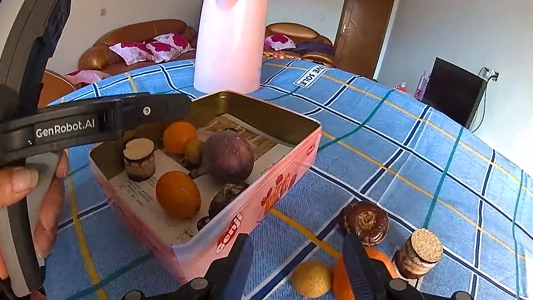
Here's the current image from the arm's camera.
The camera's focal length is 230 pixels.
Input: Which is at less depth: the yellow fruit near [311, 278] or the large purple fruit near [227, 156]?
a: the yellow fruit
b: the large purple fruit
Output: a: the yellow fruit
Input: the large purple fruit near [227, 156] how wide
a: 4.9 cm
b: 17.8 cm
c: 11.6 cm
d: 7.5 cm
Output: a: 4.9 cm
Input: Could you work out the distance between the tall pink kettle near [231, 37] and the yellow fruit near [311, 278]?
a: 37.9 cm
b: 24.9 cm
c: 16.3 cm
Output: a: 37.9 cm
